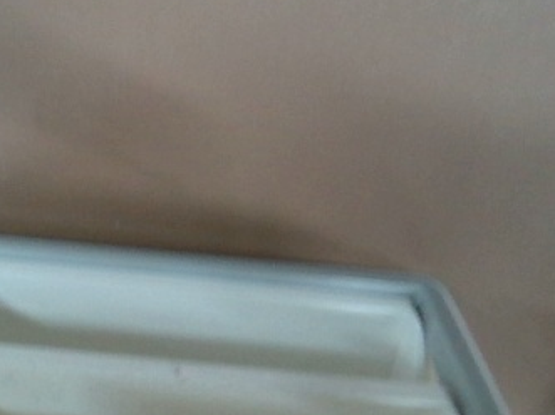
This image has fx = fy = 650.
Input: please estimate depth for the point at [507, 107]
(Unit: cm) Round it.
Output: 32 cm
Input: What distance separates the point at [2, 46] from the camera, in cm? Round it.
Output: 30 cm
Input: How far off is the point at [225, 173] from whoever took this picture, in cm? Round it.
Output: 33 cm
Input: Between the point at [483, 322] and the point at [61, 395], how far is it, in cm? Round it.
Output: 23 cm
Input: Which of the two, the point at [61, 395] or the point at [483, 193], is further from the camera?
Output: the point at [483, 193]
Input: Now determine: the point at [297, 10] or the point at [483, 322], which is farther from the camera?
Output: the point at [483, 322]
